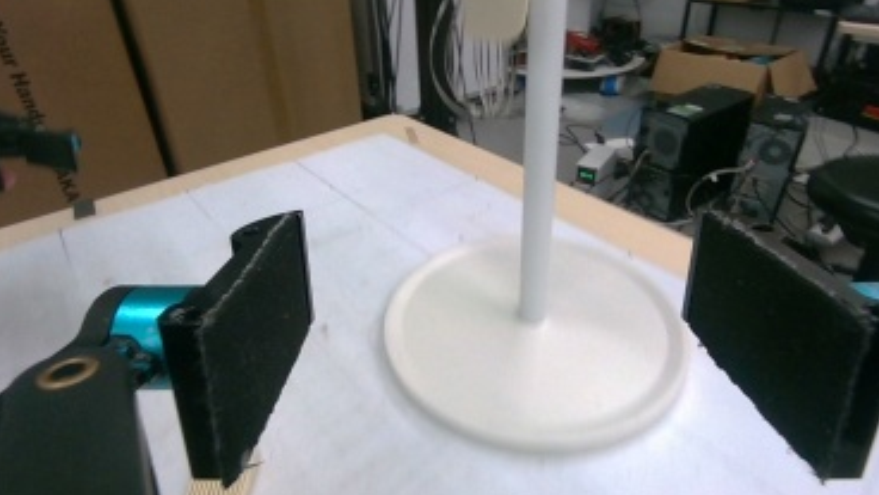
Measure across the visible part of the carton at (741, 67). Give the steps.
Actual size: about 66.9 cm
Endpoints: (656, 66), (808, 69)
Size in the image = sqrt((808 - 656)^2 + (69 - 66)^2) = 152 px
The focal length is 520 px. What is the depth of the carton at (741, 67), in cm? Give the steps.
Distance from the camera = focal length * actual size / size in the image = 520 * 66.9 / 152 = 228.9 cm
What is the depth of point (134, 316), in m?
0.073
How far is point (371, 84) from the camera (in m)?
2.301
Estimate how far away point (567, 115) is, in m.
2.608
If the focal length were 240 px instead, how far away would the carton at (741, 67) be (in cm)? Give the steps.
Distance from the camera = focal length * actual size / size in the image = 240 * 66.9 / 152 = 105.6 cm
